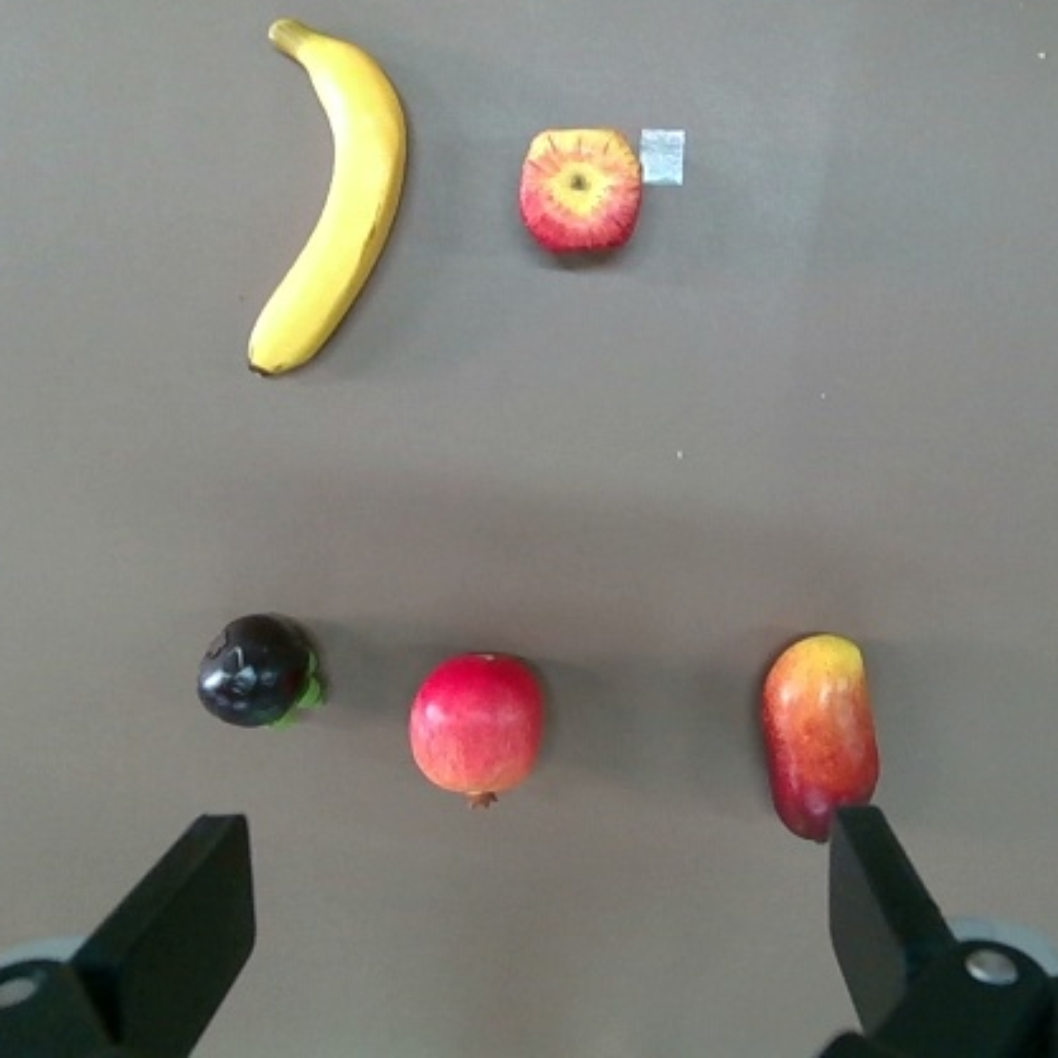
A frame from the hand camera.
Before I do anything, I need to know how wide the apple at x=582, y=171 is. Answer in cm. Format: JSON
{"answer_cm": 6.1}

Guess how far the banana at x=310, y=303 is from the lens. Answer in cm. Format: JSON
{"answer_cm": 52.9}

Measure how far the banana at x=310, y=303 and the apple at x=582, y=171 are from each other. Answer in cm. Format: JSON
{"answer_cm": 16.2}

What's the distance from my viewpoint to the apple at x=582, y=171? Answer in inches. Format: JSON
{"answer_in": 19.7}

